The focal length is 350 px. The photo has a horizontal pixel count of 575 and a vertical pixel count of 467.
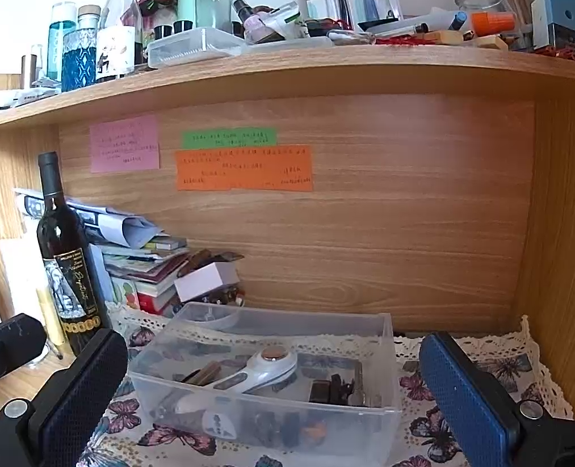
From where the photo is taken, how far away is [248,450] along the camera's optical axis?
0.290 metres

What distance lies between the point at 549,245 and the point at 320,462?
359 millimetres

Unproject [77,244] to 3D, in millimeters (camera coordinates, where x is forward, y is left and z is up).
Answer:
(392, 268, -13)

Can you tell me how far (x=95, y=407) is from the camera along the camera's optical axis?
0.078m

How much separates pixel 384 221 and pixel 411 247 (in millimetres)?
55

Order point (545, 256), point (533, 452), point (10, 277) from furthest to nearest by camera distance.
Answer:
point (10, 277), point (545, 256), point (533, 452)

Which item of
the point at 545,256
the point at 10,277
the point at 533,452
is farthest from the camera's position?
the point at 10,277

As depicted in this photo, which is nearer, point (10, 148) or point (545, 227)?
point (545, 227)

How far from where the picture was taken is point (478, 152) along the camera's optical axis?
40.9cm

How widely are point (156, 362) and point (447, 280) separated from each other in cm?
40.3

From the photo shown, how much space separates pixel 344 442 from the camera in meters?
0.268

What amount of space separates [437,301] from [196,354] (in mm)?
353

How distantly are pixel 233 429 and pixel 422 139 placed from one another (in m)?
0.404

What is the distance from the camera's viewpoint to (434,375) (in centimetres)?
9.7

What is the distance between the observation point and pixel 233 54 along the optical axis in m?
0.237

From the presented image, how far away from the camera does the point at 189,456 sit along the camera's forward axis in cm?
27.6

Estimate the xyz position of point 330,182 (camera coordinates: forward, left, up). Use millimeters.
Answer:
(471, -59, 69)

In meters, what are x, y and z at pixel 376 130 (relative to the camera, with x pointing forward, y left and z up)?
(0.435, -0.116, 0.135)

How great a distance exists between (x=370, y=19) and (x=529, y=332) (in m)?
0.449

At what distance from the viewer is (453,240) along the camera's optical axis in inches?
17.78

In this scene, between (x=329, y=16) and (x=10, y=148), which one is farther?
(x=10, y=148)

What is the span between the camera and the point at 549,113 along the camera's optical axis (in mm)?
327

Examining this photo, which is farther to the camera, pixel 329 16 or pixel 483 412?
pixel 329 16
